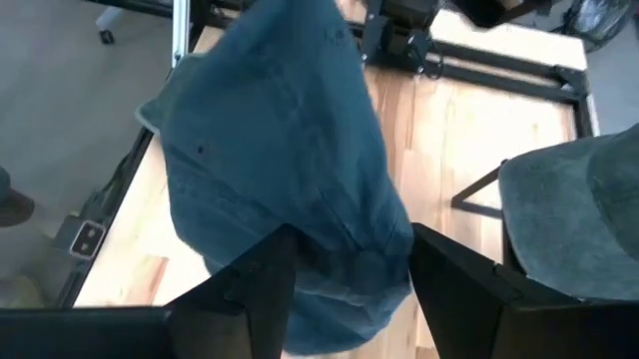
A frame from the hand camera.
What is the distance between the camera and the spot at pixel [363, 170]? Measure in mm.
Estimated at 101 mm.
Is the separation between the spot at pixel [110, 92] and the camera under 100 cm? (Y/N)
N
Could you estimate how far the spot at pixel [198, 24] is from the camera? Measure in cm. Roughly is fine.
Approximately 60 cm.
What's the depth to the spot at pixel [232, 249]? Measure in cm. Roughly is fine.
That's 12 cm.
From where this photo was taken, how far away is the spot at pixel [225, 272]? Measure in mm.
Maybe 70 mm.
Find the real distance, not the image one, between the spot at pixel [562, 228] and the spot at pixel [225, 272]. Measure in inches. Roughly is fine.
Approximately 14 in.
